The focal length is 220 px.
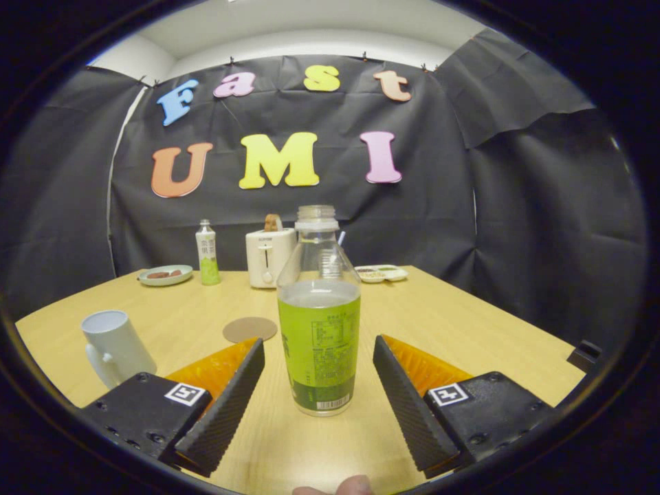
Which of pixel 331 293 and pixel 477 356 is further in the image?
pixel 477 356

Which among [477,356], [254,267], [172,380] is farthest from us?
[254,267]

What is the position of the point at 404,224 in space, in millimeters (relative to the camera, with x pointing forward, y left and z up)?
(898, -316, 112)

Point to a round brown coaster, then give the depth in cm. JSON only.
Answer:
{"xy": [250, 330], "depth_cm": 33.5}

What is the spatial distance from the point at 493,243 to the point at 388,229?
491 millimetres

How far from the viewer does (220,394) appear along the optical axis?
0.219ft

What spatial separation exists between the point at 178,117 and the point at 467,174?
1.462 meters

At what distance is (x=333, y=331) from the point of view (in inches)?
5.14

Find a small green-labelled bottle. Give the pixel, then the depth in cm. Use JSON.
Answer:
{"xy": [207, 254], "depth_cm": 57.2}

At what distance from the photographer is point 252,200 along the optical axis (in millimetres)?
837

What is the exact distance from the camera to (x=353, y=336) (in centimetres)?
14.2

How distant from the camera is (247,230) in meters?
0.844

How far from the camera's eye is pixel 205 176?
0.796 metres

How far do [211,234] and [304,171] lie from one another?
478 mm

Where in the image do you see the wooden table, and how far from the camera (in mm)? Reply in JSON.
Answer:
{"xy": [467, 323], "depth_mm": 323}

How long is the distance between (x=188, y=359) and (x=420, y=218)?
0.946 meters

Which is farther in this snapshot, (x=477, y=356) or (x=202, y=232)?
(x=202, y=232)

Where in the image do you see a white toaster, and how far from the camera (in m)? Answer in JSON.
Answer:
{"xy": [269, 257], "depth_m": 0.546}

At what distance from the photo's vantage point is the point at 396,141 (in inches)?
33.48

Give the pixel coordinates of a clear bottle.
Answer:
[320, 323]

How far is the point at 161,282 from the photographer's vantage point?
535 mm

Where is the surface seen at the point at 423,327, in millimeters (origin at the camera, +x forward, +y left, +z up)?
(336, -164, -158)

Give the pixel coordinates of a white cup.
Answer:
[113, 346]
